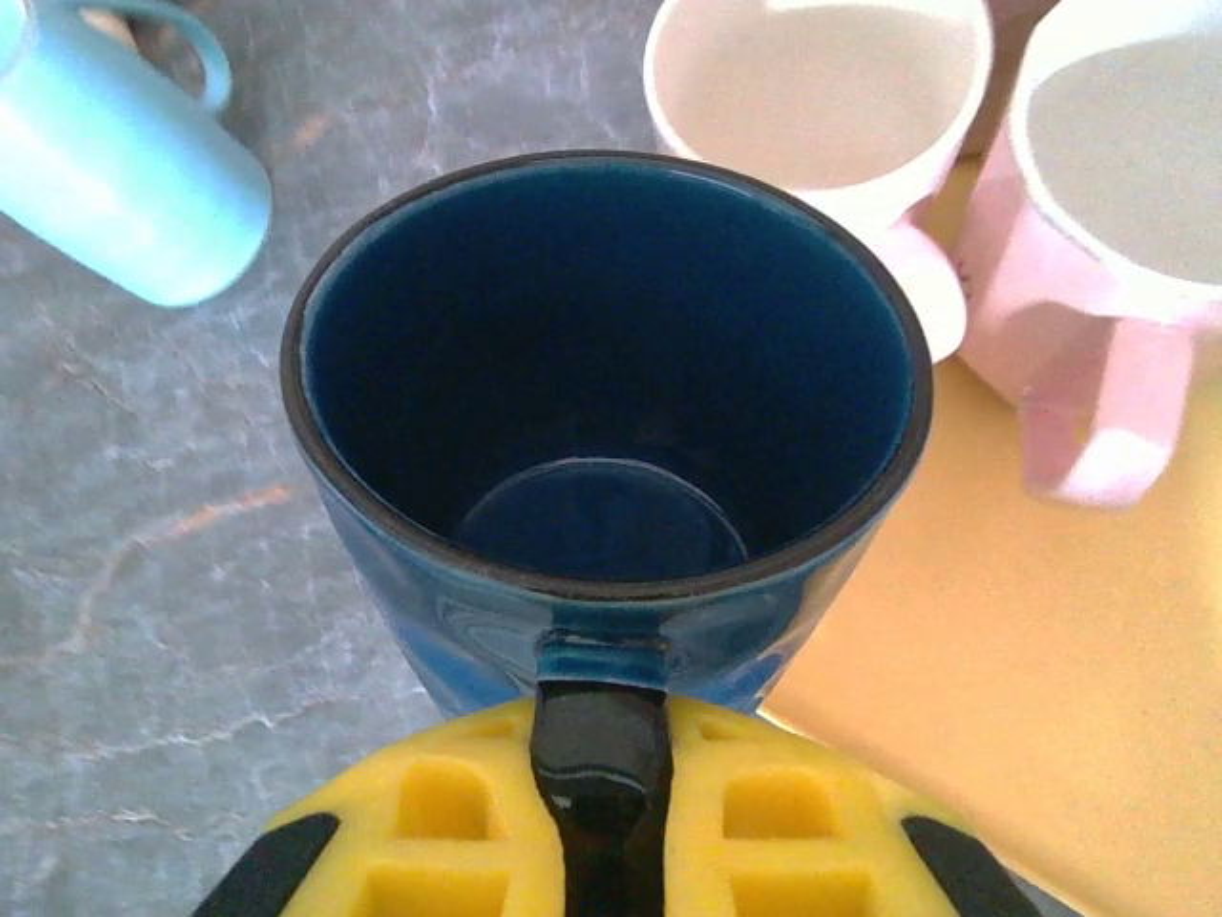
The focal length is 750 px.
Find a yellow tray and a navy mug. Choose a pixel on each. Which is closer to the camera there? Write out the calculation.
Yellow tray: pixel (1032, 650), depth ≈ 22.7 cm
Navy mug: pixel (608, 383), depth ≈ 15.8 cm
Comparison: 15.8 < 22.7
Answer: navy mug
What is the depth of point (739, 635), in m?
0.091
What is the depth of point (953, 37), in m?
0.181
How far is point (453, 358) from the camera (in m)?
0.140
